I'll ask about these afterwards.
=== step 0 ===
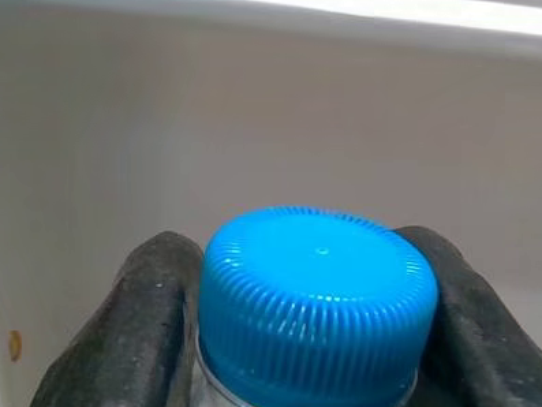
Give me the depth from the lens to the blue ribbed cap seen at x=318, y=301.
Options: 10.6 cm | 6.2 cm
6.2 cm
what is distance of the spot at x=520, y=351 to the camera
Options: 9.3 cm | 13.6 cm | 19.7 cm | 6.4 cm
6.4 cm
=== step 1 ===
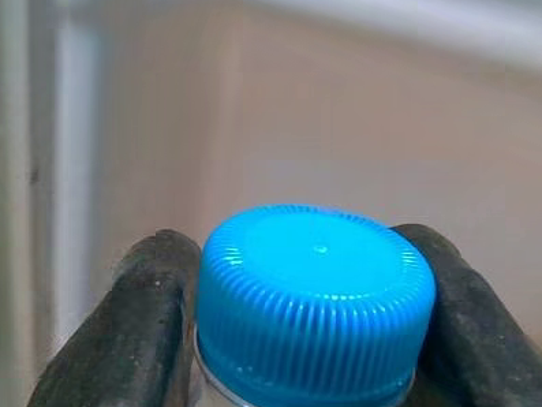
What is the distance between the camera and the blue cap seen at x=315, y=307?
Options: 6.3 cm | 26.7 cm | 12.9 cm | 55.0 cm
6.3 cm
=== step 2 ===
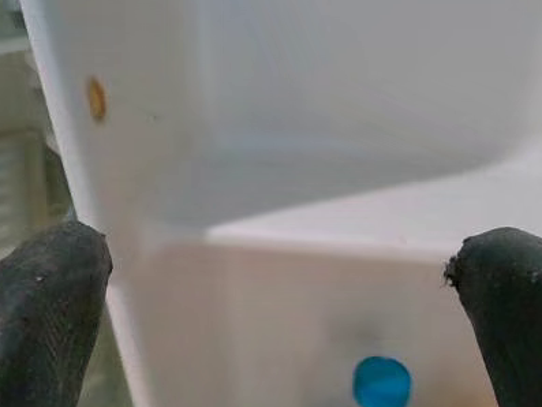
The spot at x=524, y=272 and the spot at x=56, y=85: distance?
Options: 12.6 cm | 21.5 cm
12.6 cm
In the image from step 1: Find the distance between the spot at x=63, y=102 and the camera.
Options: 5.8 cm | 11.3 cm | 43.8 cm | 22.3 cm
22.3 cm
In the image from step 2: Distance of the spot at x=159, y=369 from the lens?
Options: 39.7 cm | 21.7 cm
21.7 cm
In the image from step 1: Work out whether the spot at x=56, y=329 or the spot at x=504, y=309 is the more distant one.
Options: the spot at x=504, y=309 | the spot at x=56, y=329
the spot at x=56, y=329
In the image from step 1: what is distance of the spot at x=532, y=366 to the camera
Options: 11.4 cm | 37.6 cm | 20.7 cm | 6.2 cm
6.2 cm
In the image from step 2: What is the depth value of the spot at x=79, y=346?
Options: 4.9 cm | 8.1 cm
8.1 cm
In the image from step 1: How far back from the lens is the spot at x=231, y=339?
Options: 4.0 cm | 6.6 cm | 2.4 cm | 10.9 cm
6.6 cm
